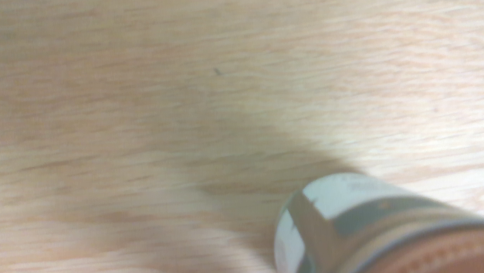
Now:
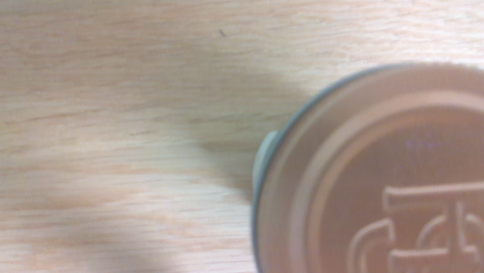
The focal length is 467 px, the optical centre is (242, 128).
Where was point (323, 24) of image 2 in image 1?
[322, 57]
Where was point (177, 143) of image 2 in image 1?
[176, 187]
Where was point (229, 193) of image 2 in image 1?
[232, 237]
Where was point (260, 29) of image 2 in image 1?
[257, 65]
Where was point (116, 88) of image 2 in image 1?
[110, 133]
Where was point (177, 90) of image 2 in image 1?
[173, 132]
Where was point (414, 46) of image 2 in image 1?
[417, 76]
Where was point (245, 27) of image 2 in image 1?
[241, 64]
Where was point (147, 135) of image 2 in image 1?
[145, 181]
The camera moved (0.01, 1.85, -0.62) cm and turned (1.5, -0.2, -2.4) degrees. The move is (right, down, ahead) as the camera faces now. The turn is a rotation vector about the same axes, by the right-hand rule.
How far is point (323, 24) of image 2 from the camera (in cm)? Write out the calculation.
Same point in image 1: (322, 57)
Lens distortion: small
With the camera's turn undone = (322, 57) rotated by (-1.5, 0.2, 2.4) degrees = (326, 73)
Disparity in y = 73 − 24 = 49 px
Pixels from centre = 73 − 128 = -55 px
Depth = (focal length × move down − pixels from centre × move ahead) ÷ disparity = (467 × 1.85 − (-55) × (-0.62)) ÷ 49 = (863.95 − 34.1) ÷ 49 = 829.85 ÷ 49 = 16.9 cm
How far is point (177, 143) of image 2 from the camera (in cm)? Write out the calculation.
Same point in image 1: (176, 187)
Lens distortion: small
With the camera's turn undone = (176, 187) rotated by (-1.5, 0.2, 2.4) degrees = (175, 197)
Disparity in y = 197 − 143 = 54 px
Pixels from centre = 197 − 128 = 69 px
Depth = (focal length × move down − pixels from centre × move ahead) ÷ disparity = (467 × 1.85 − 69 × (-0.62)) ÷ 54 = (863.95 − (-42.78)) ÷ 54 = 906.73 ÷ 54 = 16.8 cm
